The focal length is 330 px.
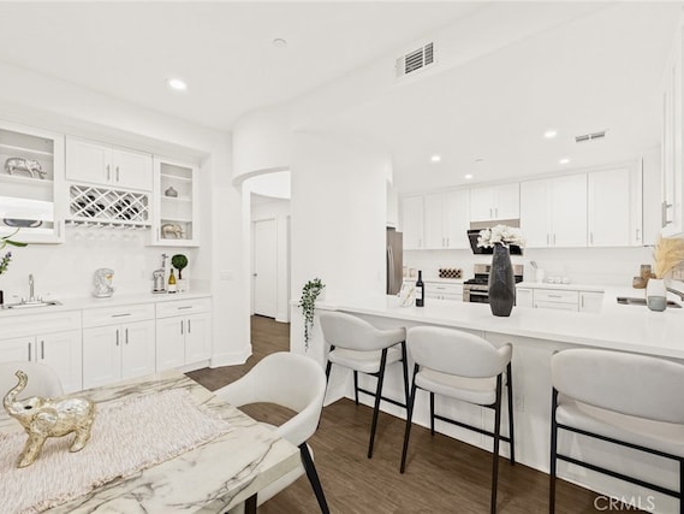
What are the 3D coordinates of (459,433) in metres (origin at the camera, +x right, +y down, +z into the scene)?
(0.80, 1.21, 2.30)

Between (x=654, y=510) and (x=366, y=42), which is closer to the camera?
(x=654, y=510)

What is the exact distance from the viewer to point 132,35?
2196 mm

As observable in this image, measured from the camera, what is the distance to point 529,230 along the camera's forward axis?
496cm

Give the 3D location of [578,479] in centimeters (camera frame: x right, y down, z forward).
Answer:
(129, 121, 184)

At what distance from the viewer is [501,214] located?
518 cm

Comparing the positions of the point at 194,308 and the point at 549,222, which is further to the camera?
the point at 549,222

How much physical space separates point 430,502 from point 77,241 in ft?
12.4

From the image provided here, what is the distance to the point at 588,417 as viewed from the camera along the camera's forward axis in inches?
58.7

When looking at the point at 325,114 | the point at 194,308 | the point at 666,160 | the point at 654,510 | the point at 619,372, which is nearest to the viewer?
the point at 619,372

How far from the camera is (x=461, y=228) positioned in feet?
18.4

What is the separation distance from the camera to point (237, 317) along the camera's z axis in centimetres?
401

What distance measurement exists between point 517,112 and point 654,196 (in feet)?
8.04

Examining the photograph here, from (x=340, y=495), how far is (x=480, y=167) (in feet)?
13.5

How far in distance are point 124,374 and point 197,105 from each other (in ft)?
8.75

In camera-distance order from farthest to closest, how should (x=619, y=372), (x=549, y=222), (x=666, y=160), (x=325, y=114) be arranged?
(x=549, y=222), (x=325, y=114), (x=666, y=160), (x=619, y=372)

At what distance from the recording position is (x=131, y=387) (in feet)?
4.70

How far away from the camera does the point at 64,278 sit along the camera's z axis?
3.23 meters

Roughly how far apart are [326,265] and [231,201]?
5.17 ft

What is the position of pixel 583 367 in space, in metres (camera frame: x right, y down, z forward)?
(0.99, 0.46, 1.40)

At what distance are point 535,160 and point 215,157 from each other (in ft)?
12.7

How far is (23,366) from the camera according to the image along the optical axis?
1491 millimetres

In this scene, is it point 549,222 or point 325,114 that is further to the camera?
point 549,222
